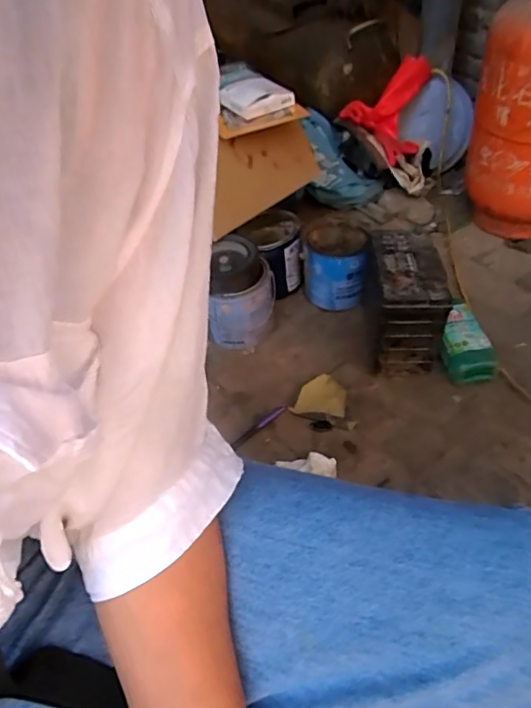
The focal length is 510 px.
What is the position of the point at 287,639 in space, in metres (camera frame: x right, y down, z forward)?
(0.015, 0.177, 0.313)

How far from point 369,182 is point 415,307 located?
67.7 centimetres

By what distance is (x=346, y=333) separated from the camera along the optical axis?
1.122 metres

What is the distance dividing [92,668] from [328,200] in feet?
4.172

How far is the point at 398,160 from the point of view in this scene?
55.11 inches

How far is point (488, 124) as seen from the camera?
1.153 m

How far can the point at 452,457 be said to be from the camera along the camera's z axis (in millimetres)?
911

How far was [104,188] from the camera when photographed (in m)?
0.202

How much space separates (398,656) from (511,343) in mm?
915

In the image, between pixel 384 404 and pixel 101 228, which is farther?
pixel 384 404

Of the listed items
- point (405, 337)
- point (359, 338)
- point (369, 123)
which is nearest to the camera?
point (405, 337)

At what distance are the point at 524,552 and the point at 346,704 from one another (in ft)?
0.456

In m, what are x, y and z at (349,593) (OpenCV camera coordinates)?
(0.051, 0.145, 0.302)

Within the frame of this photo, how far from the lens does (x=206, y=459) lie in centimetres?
34.1

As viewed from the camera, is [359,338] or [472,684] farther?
[359,338]

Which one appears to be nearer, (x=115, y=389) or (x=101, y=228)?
(x=101, y=228)

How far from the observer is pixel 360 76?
4.835 feet

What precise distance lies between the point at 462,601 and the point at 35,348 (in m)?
0.260

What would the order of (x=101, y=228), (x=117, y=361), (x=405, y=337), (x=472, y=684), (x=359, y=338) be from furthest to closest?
(x=359, y=338) → (x=405, y=337) → (x=472, y=684) → (x=117, y=361) → (x=101, y=228)

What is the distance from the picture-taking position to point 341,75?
4.751ft

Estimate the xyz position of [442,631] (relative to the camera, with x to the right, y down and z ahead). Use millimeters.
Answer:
(102, 159, 281)

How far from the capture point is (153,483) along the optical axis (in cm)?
29.4

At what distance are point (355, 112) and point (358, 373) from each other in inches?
33.06
